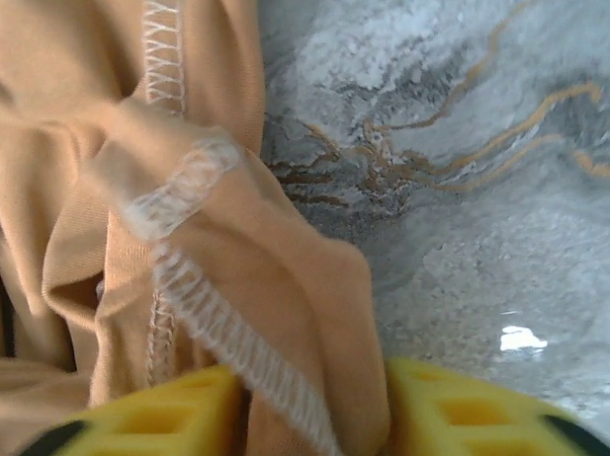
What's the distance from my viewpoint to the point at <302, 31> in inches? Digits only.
3.2

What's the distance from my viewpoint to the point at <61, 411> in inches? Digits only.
3.6

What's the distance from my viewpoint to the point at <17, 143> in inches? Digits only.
3.5

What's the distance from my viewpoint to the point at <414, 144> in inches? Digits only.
3.2

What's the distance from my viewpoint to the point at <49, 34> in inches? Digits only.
3.1

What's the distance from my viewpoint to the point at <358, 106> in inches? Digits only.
3.2

